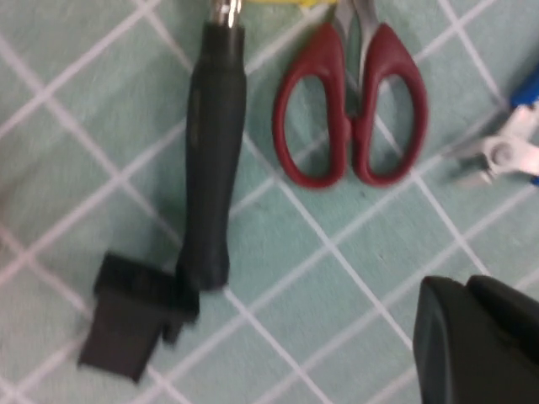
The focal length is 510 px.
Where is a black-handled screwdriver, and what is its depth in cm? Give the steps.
Location: (217, 93)
Opposite edges: (186, 142), (240, 146)
Span in pixels = sqrt((240 - 186)^2 + (146 - 142)^2) = 54 px
Physical span ≈ 2.0 cm
Depth = focal length * physical span / span in pixels = 510 * 2.0 / 54 = 18.9 cm
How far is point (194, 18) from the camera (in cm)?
19.3
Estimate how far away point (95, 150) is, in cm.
20.0
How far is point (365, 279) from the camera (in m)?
0.231
